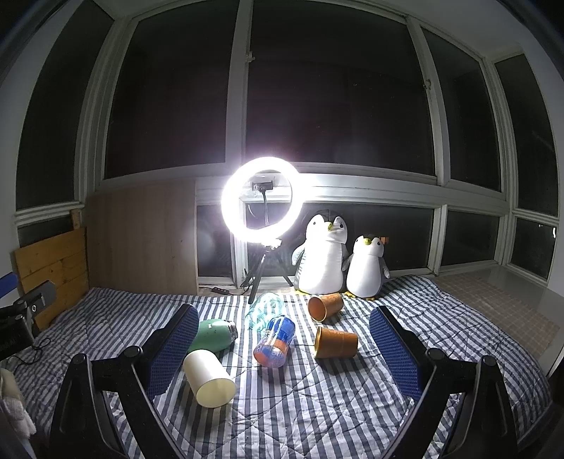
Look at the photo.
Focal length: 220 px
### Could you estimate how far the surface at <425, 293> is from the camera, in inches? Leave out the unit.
23.3

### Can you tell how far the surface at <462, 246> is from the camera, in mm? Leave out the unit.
887

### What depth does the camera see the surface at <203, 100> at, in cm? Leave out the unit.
66.0

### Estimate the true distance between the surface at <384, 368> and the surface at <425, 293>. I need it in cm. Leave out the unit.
35.7

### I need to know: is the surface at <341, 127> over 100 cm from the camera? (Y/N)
N

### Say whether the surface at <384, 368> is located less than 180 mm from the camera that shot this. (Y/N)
N

